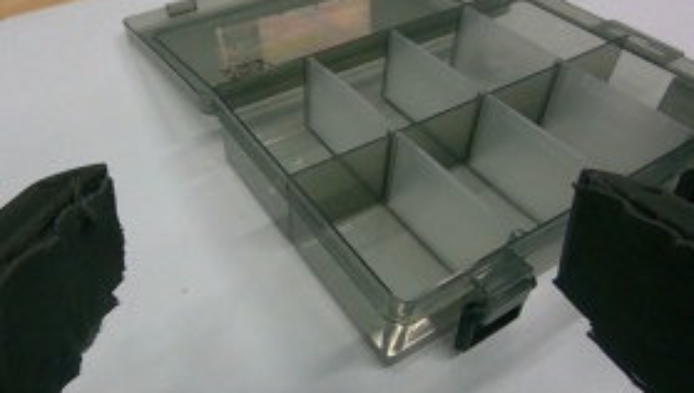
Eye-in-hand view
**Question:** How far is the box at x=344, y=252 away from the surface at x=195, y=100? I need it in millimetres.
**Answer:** 148

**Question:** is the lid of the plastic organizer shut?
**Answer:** no, the lid is open.

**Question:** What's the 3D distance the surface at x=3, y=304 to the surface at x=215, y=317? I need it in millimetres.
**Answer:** 146

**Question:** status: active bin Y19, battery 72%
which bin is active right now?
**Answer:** bin Y19

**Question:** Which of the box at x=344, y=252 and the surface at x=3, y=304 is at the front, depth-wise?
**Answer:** surface at x=3, y=304

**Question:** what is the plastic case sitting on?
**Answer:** it's sitting on a white surface.

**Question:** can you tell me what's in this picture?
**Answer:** an open, see-through grey plastic organizer with divided compartments lies on a white surface, with two dark gripper fingers at the sides of the view.

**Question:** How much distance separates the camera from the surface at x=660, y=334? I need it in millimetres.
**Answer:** 79

